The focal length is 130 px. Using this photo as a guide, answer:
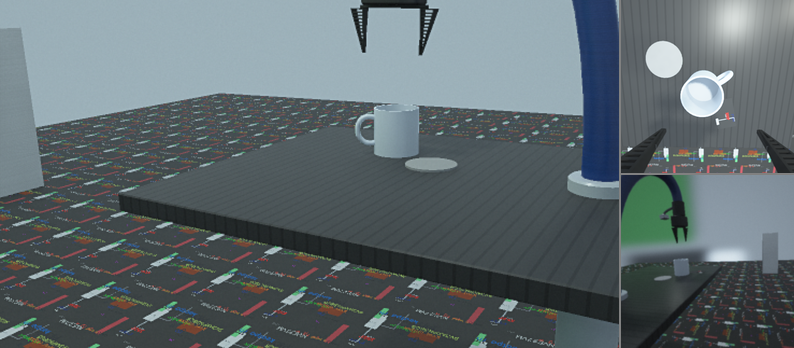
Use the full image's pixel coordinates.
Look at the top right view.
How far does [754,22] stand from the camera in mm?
293

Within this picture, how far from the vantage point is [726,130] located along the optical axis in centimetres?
36.2

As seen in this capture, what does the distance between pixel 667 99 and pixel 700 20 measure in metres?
0.215

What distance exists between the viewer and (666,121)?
0.355 metres

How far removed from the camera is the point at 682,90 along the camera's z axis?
9.61 inches

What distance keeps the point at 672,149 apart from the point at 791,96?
3.631 feet

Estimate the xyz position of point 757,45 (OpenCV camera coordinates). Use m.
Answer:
(0.126, -0.101, 0.306)

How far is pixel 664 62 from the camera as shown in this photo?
0.313 metres

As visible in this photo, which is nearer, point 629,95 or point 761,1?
point 761,1

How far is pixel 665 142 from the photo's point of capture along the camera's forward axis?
37.2cm

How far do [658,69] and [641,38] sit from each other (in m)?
0.083

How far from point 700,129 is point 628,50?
0.903 ft

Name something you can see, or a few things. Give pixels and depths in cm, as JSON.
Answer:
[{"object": "mug", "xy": [703, 93], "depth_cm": 33.1}, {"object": "coaster", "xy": [664, 59], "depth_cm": 31.1}]

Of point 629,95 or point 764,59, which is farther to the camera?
point 629,95

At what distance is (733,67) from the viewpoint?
31.9cm

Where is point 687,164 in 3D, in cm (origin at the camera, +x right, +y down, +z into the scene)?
(-18.2, 71.5, 118.5)

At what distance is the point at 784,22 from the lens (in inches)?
11.52
